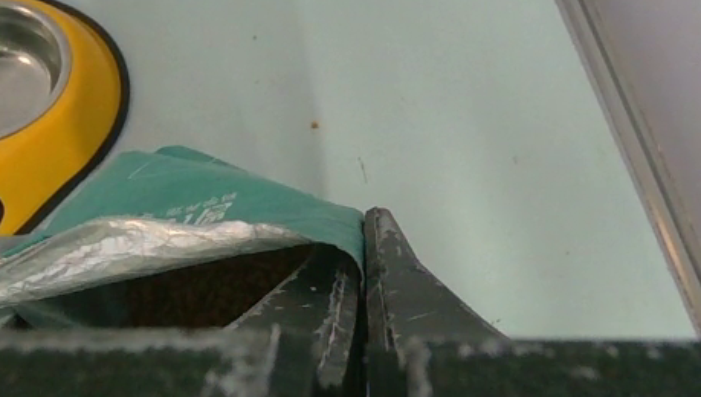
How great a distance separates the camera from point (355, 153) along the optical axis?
57.0cm

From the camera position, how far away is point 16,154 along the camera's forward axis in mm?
485

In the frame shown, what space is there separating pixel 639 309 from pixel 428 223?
19.0 centimetres

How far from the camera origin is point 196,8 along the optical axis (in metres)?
0.607

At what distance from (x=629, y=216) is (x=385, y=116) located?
0.236 m

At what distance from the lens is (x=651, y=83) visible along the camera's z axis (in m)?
0.654

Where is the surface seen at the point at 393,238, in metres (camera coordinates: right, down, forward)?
(0.008, 0.007, 0.123)

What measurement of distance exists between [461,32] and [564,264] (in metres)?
0.244

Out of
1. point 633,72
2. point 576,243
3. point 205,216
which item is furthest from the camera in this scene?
point 633,72

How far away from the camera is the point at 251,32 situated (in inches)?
23.78

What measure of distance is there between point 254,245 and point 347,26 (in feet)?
1.754

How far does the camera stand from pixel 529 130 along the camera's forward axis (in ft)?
1.981

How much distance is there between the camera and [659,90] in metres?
0.646

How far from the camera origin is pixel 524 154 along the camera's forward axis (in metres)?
0.592

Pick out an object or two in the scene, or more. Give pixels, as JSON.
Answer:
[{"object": "teal-and-white foil bag", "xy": [171, 183]}]

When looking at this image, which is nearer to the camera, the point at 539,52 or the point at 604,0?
the point at 539,52

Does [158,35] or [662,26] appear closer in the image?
[158,35]

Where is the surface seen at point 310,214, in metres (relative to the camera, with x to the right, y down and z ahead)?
(-0.007, 0.003, 0.123)
